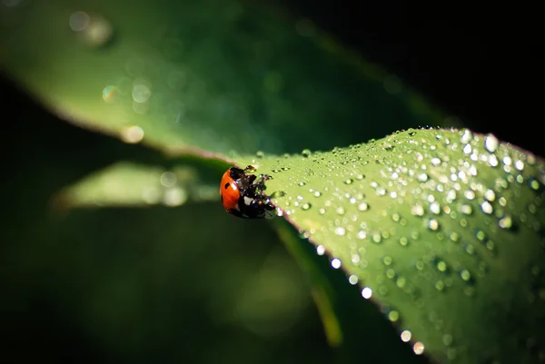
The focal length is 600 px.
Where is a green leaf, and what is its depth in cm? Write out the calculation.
Position in the image: (139, 187)
Opposite edges: (55, 196), (215, 182)
Size in pixels = sqrt((215 - 55)^2 + (196 - 182)^2) = 161 px
Physical size: about 2.2 cm
Distance = focal length * physical size / size in pixels = 600 * 2.2 / 161 = 8.2 cm
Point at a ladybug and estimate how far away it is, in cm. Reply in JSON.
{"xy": [244, 193], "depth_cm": 6.6}
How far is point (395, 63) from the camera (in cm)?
9.8
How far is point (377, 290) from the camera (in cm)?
4.9
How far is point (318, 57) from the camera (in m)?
0.082
